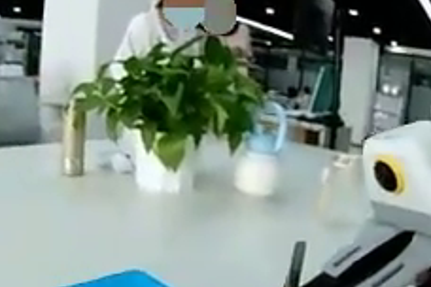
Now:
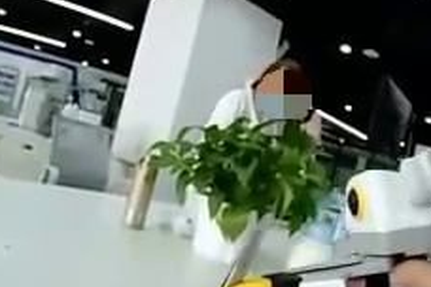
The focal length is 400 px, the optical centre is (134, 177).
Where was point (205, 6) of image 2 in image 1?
out of view
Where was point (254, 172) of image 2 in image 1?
[182, 97]
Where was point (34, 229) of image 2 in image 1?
out of view
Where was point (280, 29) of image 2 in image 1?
out of view
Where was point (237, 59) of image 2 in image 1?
out of view
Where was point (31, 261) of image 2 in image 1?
out of view
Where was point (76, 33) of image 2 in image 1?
out of view
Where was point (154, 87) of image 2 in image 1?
[69, 26]
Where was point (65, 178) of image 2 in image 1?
out of view
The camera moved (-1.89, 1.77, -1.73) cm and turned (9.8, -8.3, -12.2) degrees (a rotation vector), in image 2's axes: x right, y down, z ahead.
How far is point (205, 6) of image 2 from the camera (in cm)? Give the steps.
Match in image 1: out of view, so can't triangulate
Depth ≈ 305.5 cm
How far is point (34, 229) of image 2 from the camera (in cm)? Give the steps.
Match in image 1: out of view, so can't triangulate
Depth ≈ 73.7 cm
